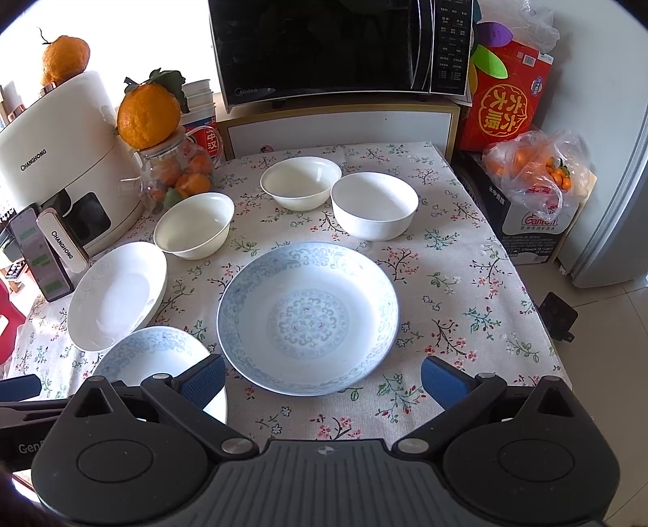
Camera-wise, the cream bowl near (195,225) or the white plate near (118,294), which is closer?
The white plate.
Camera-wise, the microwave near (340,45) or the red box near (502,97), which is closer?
The microwave.
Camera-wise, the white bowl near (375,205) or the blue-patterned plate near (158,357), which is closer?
The blue-patterned plate.
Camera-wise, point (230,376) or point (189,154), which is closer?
Point (230,376).
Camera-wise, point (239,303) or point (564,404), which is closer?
Point (564,404).
